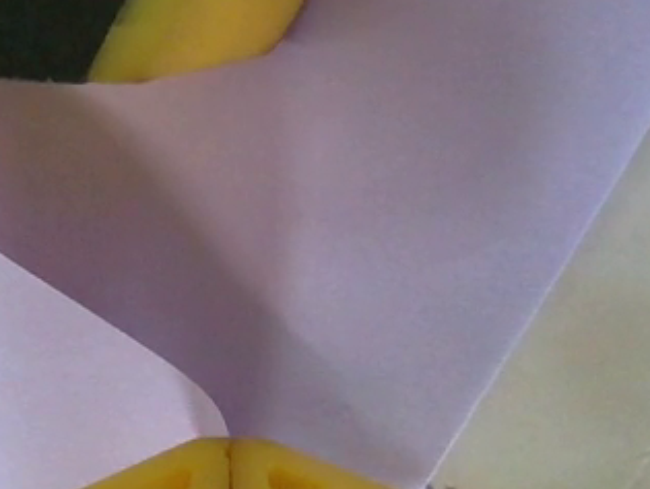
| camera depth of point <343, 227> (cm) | 11 |
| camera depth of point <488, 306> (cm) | 10 |
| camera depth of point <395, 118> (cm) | 10 |
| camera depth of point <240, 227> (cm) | 11 |
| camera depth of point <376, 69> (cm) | 10 |
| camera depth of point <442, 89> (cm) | 10 |
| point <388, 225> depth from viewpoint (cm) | 10 |
